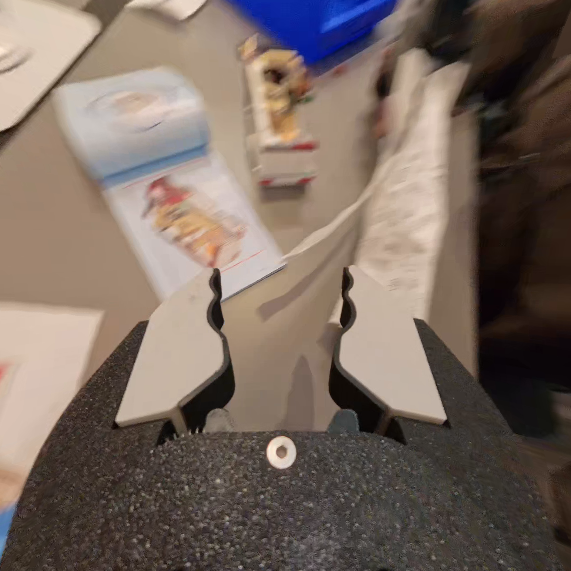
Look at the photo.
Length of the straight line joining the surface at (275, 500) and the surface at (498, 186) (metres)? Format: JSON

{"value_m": 0.452}

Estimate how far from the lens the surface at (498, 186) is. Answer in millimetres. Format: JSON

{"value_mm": 339}

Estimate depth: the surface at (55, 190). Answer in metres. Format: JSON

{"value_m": 0.258}

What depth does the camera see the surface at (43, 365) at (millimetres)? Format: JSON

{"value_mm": 207}

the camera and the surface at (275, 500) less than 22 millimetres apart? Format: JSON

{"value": false}

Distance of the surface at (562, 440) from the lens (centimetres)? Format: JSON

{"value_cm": 36.9}

